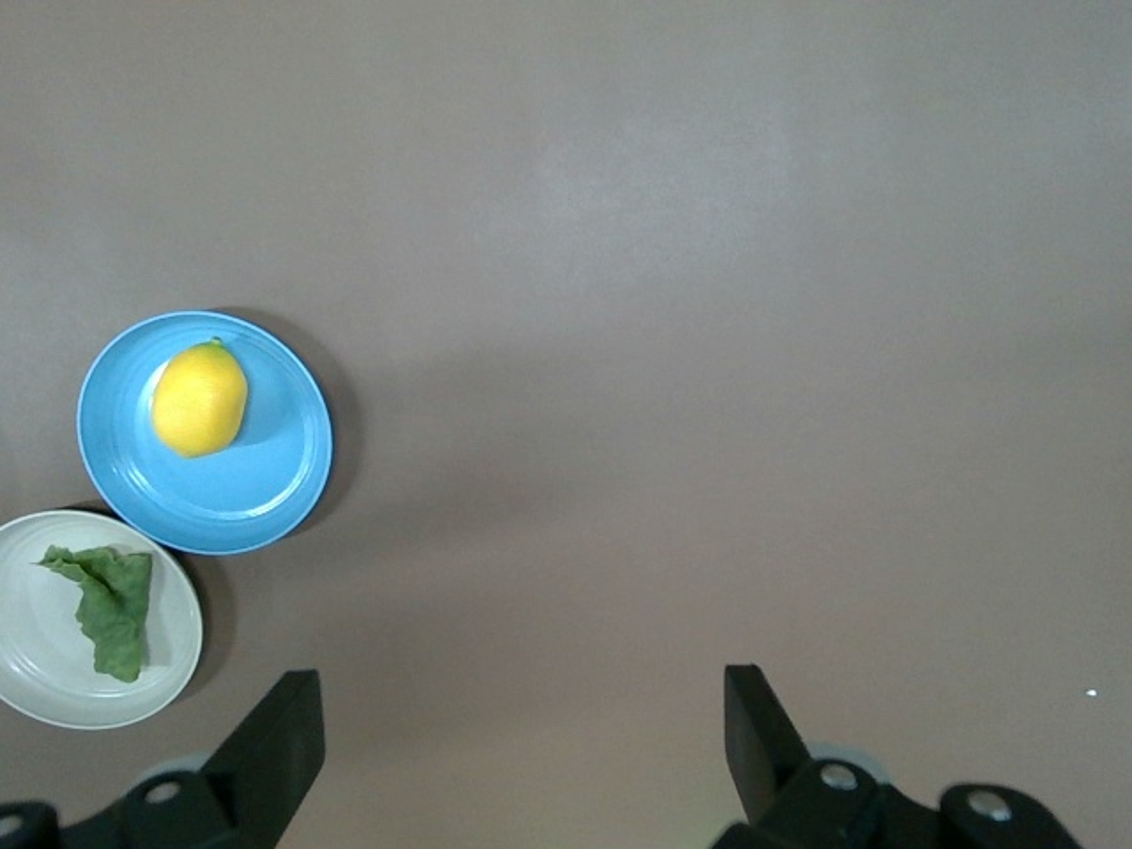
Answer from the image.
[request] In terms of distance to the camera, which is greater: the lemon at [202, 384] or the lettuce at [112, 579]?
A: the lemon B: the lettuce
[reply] B: the lettuce
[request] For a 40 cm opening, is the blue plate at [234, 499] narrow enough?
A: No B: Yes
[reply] B: Yes
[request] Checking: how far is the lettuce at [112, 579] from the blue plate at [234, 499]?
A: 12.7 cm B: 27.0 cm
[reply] A: 12.7 cm
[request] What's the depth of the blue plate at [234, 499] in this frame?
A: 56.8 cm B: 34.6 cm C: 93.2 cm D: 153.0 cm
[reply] A: 56.8 cm
